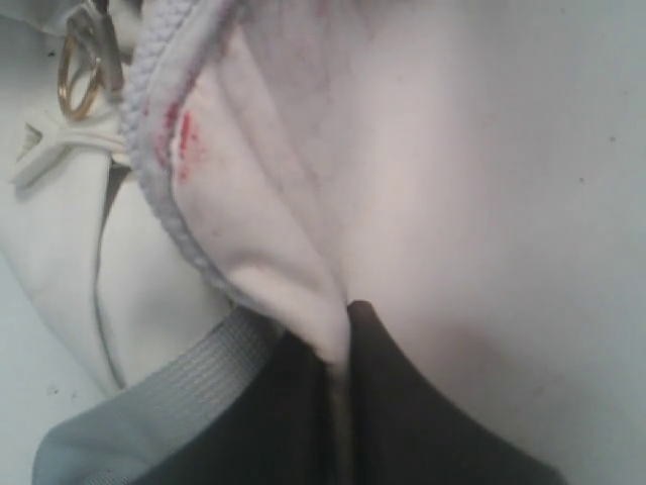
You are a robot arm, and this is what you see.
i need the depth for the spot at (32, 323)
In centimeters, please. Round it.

19 centimeters.

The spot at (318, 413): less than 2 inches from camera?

No.

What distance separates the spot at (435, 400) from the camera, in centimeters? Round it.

8 centimeters.

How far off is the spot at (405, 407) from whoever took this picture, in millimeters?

74 millimeters.

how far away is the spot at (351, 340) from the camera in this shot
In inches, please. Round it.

4 inches.

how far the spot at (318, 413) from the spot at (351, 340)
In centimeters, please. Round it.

3 centimeters.

